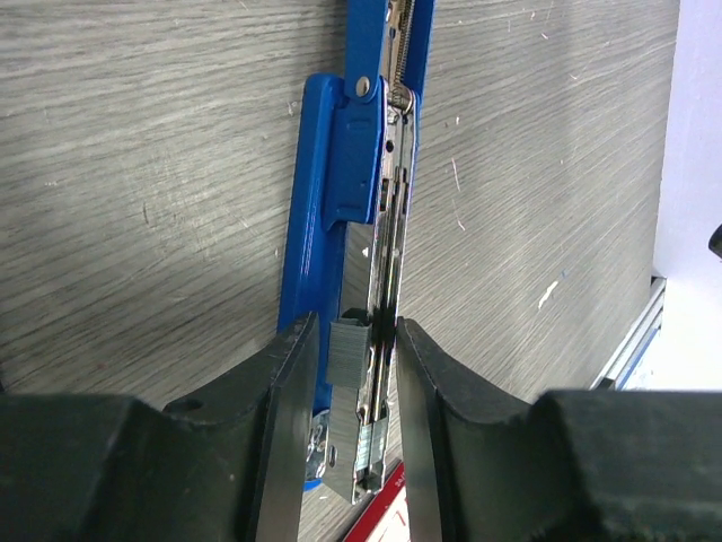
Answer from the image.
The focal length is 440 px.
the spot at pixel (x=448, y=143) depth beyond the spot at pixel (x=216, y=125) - 78 millimetres
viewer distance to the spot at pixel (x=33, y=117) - 99 millimetres
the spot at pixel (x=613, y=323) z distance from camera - 452 millimetres
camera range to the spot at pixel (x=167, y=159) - 121 millimetres
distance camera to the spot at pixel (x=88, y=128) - 106 millimetres
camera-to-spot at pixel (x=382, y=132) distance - 137 millimetres
